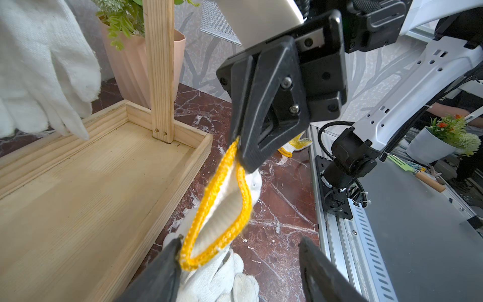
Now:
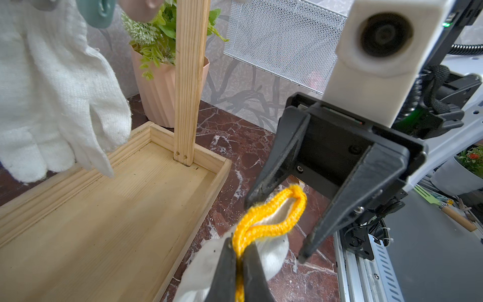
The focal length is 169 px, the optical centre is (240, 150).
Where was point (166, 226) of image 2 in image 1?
[146, 197]
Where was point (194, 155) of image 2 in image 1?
[174, 131]
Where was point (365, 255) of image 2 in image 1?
[344, 215]
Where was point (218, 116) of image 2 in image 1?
[200, 98]
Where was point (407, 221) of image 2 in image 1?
[384, 186]
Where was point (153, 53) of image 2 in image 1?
[122, 23]
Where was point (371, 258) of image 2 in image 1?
[350, 218]
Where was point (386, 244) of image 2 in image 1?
[364, 206]
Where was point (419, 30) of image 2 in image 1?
out of view
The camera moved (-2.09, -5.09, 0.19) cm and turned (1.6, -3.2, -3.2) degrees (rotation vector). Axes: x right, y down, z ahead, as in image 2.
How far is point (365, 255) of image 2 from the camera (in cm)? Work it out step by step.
Match in image 1: (344, 215)
Lens distortion: small, but non-square pixels can throw off triangulation
Estimated depth ≈ 37.3 cm
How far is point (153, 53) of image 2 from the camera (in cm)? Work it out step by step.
Match in image 1: (122, 23)
Lens distortion: small, but non-square pixels can throw off triangulation
Estimated depth ≈ 35.8 cm
